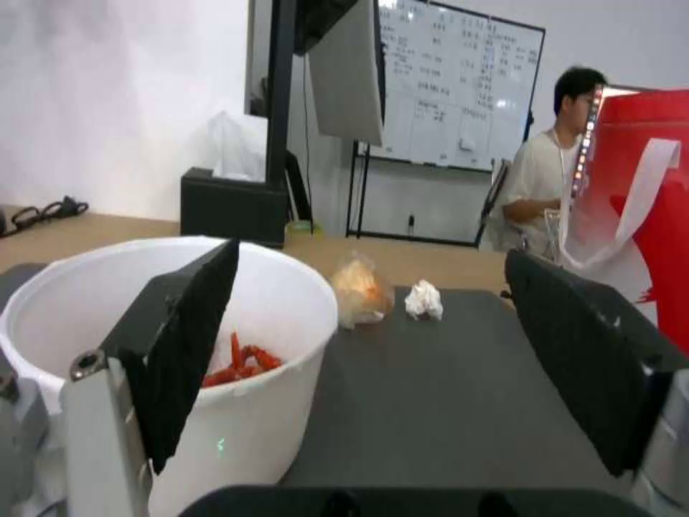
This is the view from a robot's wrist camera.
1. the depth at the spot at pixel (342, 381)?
Its depth is about 0.384 m.
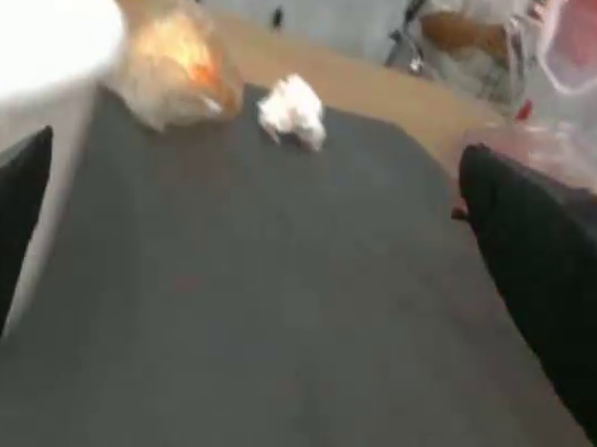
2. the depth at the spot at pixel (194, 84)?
Its depth is about 0.379 m.
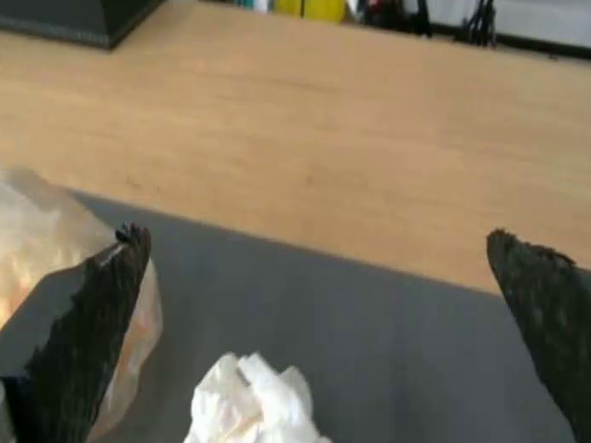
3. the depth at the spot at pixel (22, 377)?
Its depth is about 0.070 m.
